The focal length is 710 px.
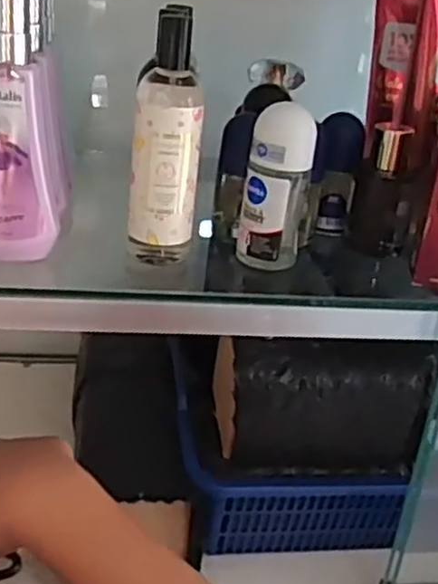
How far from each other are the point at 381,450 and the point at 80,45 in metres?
0.549

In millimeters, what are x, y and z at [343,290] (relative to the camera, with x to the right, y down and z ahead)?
(94, -2, 536)

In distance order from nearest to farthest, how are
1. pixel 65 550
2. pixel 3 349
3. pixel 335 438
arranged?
pixel 65 550 < pixel 335 438 < pixel 3 349

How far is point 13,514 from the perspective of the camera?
0.415 metres

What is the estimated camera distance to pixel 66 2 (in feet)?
2.515

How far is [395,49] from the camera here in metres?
0.533

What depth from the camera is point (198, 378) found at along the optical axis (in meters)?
0.607

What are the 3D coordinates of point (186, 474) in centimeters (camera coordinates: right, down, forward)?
(-2.3, 13.1, 52.3)

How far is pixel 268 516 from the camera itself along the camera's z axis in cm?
54.7

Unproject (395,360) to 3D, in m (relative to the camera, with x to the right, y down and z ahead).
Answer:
(0.125, 0.048, 0.502)

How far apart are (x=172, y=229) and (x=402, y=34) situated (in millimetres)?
252

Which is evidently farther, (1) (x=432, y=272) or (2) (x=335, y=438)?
(2) (x=335, y=438)

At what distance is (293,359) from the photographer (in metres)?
0.491

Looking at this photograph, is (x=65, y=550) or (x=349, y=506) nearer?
(x=65, y=550)

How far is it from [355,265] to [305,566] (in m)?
0.254

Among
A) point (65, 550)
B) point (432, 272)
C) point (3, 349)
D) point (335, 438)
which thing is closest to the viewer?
point (65, 550)

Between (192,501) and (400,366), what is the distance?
0.176 metres

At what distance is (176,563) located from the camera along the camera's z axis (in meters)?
0.398

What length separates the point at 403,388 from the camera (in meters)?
0.506

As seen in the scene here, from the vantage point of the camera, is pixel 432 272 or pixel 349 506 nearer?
pixel 432 272

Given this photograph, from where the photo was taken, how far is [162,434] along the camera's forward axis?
21.64 inches

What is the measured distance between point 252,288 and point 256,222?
4.8 centimetres
